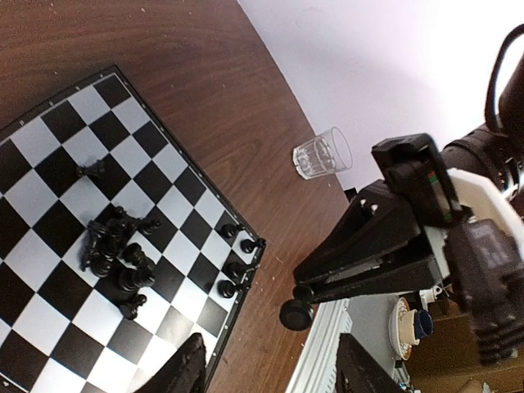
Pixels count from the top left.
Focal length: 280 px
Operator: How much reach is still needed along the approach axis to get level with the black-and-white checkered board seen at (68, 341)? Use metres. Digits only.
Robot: 0.025
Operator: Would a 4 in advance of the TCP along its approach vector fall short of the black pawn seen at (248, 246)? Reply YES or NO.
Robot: YES
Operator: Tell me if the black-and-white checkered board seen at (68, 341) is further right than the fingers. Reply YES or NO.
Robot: NO
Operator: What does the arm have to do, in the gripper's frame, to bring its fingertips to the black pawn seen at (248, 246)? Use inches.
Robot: left: 1.1; down: 3.3; forward: 7.9
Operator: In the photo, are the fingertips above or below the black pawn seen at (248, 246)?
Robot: below
